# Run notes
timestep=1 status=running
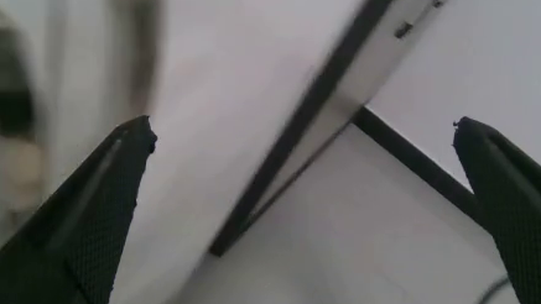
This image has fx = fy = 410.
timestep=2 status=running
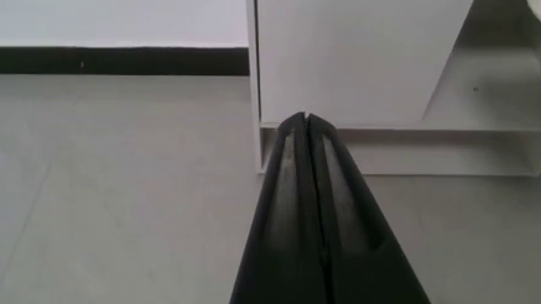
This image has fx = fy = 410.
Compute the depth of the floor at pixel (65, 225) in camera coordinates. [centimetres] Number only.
59.5
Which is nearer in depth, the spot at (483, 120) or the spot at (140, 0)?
spot at (483, 120)
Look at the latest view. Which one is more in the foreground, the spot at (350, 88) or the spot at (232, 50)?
spot at (350, 88)
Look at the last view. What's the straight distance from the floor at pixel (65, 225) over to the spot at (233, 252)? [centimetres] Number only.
25.4
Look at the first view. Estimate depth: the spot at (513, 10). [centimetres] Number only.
87.1
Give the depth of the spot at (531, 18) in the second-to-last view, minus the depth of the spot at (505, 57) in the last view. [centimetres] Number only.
25.1
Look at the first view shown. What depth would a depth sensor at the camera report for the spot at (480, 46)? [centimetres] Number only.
94.7
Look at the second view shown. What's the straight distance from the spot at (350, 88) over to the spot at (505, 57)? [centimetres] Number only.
29.8
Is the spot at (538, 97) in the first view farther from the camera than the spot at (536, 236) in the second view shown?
yes
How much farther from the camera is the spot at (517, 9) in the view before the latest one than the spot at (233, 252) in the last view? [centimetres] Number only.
29.3
